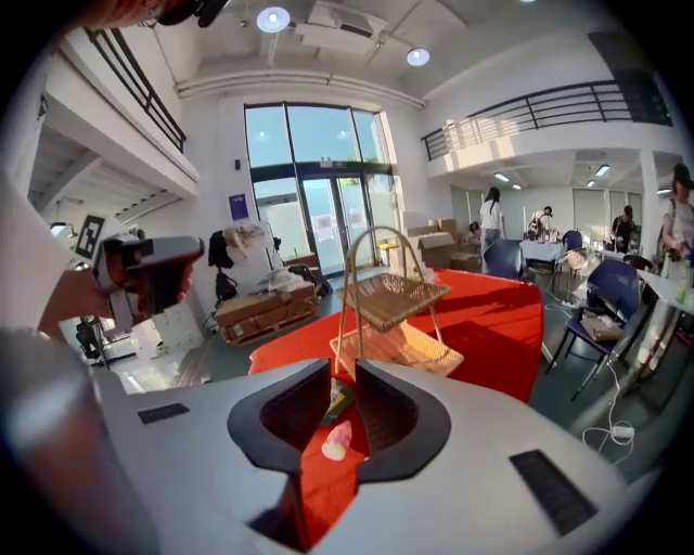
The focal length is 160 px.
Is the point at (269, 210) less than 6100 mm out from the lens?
yes
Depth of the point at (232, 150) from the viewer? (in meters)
2.165
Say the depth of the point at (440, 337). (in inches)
13.4
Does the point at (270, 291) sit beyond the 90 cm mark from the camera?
yes
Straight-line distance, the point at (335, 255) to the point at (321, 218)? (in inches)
34.4
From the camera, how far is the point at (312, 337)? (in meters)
0.567
